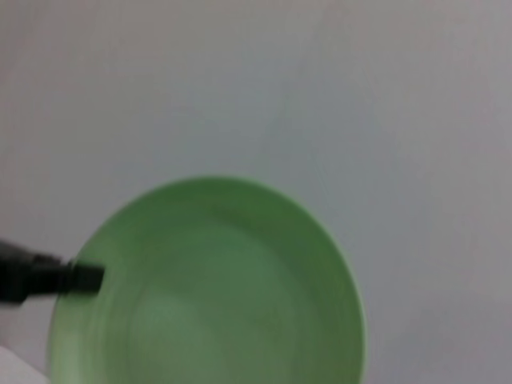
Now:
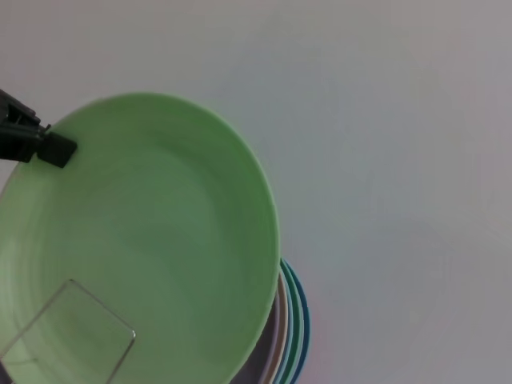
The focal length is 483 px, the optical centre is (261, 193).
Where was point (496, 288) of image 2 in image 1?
out of view
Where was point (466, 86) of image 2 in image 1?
[470, 161]
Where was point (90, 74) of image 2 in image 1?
[115, 199]
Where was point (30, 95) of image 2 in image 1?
[62, 228]
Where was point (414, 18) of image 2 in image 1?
[407, 104]
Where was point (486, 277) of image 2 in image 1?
out of view
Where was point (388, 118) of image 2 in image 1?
[402, 202]
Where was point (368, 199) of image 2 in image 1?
[399, 284]
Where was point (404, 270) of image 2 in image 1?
[449, 352]
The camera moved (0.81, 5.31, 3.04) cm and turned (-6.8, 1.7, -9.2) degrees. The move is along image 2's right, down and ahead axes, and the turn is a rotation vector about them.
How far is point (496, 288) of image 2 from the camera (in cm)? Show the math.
Same point in image 1: out of view, so can't triangulate
Depth by eye ≈ 48.9 cm
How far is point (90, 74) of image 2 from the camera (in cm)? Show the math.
Same point in image 1: (115, 199)
Lens distortion: small
Corrected for the turn = (115, 199) rotated by (6.8, -1.7, 9.2) degrees = (104, 116)
Shift in y = 116 − 74 = 42 px
Pixels from centre = 116 − 193 = -77 px
Depth = (focal length × move down − pixels from centre × move ahead) ÷ shift = (483 × 5.31 − (-77) × 3.04) ÷ 42 = (2564.73 − (-234.08)) ÷ 42 = 2798.81 ÷ 42 = 66.6 cm
